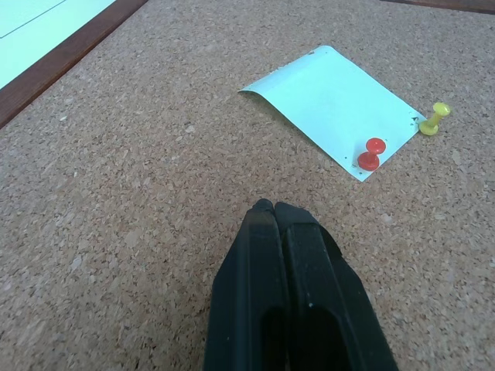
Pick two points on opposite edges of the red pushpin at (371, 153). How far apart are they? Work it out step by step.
Real span ≈ 1.3 cm
Opposite edges: (364, 169), (379, 139)
Span in the image = √((379 − 364)² + (169 − 139)²) = 34 px
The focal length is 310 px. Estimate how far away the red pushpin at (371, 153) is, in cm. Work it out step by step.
Distance from the camera = focal length × real span / span in the image = 310 × 1.3 / 34 = 11.9 cm
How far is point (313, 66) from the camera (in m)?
0.159
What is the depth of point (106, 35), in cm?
17.7
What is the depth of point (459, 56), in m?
0.167
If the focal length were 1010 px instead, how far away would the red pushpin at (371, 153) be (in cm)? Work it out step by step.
Distance from the camera = focal length × real span / span in the image = 1010 × 1.3 / 34 = 38.6 cm
